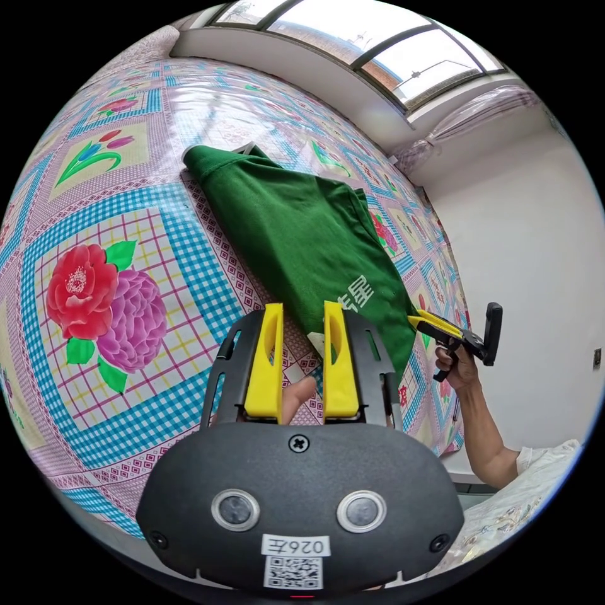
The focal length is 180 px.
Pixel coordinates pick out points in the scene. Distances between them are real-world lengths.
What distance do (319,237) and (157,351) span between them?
249 mm

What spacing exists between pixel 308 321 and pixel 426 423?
53.6 cm

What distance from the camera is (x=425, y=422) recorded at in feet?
1.283

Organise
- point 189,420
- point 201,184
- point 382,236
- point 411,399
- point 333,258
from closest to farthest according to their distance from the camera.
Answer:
1. point 189,420
2. point 201,184
3. point 333,258
4. point 411,399
5. point 382,236

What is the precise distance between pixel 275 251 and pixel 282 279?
0.032 m

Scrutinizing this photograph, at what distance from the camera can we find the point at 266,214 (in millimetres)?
190

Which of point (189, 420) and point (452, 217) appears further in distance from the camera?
point (452, 217)

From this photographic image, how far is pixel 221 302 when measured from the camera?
17.7 cm

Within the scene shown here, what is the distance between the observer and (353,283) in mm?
283

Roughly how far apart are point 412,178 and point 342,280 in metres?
2.152

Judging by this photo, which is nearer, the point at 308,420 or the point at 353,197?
the point at 308,420

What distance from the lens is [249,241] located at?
0.599ft

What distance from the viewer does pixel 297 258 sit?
0.691 ft

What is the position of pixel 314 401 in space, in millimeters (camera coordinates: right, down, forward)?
(13, 119, 209)

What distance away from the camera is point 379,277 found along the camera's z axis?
1.071 feet

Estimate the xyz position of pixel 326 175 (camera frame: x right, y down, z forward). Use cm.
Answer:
(5.9, -35.2, 39.3)

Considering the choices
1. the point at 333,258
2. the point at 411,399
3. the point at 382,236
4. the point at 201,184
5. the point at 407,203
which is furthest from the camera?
the point at 407,203

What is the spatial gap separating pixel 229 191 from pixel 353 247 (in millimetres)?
227

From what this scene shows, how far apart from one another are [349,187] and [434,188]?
1842mm

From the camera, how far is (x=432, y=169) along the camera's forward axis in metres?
1.251

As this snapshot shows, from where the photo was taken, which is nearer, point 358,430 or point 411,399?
point 358,430

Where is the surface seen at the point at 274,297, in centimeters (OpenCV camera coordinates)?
(-3.6, -1.3, 21.0)

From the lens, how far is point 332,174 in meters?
0.414
